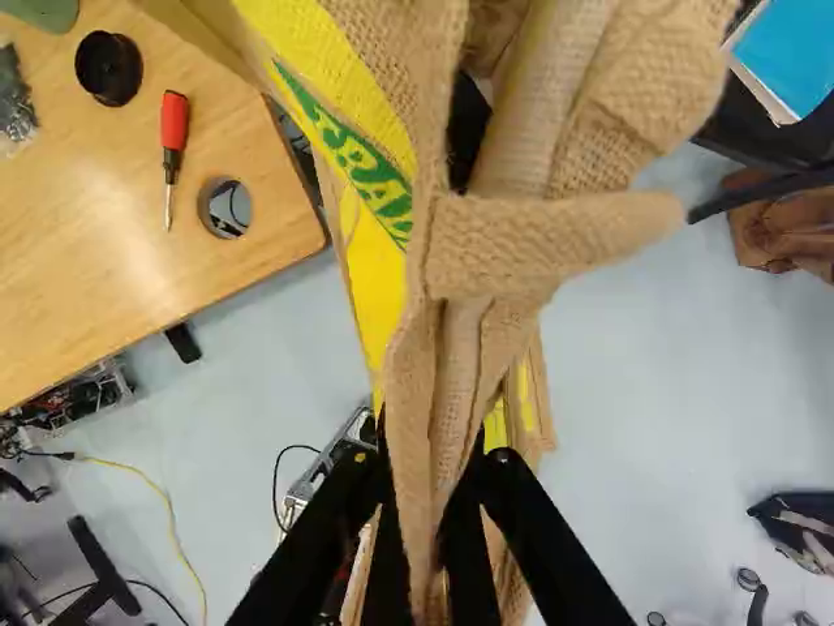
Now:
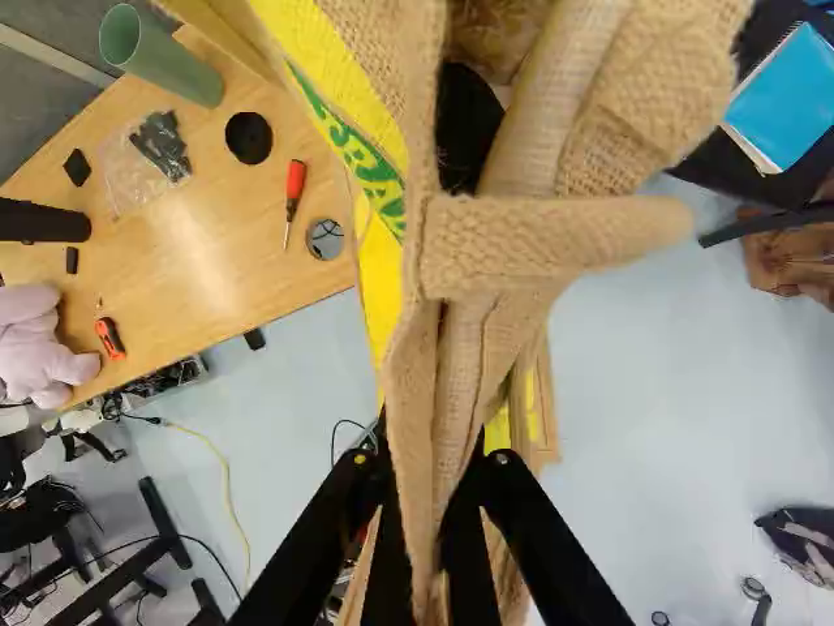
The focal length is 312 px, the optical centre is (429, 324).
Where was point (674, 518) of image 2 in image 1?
[667, 515]
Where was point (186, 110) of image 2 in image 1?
[28, 40]
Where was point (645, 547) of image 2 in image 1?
[639, 547]
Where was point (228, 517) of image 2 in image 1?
[176, 557]
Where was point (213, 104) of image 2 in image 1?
[62, 30]
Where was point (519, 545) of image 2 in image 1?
on the gripper
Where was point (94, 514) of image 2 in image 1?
[23, 561]
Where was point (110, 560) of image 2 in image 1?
[48, 610]
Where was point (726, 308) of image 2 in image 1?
[714, 289]
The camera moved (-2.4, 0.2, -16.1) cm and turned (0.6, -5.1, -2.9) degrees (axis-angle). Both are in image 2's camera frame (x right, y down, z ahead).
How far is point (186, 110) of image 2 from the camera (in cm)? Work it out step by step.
Same point in image 1: (28, 40)
Lens distortion: too large to triangulate
Depth by eye ≈ 59.8 cm
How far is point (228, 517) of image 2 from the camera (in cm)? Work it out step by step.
Same point in image 1: (176, 557)
Lens distortion: too large to triangulate
Depth by eye ≈ 166.3 cm
